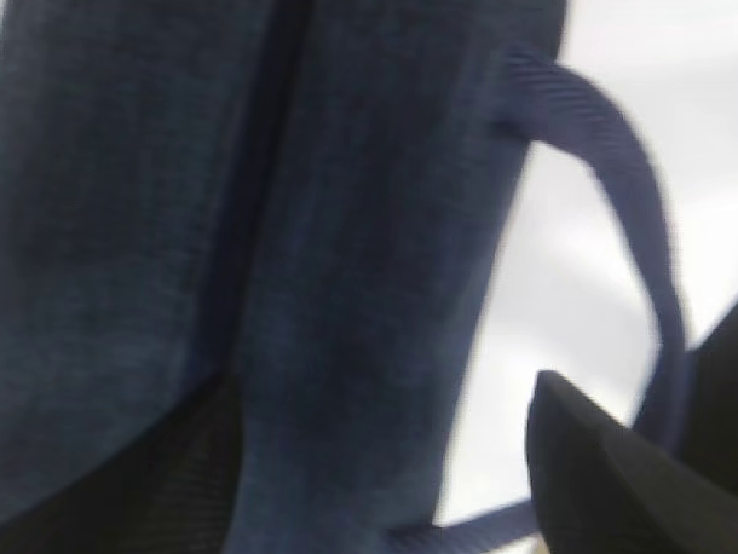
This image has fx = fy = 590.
Input: For this image, determine the depth of pixel <70, 546>. Measure in cm.
Output: 6.5
Input: For this image, is the camera closer to pixel <691, 82> or not, when compared with pixel <374, 451>?
Output: No
Input: distance from camera to pixel <266, 408> in cm?
Output: 13.1
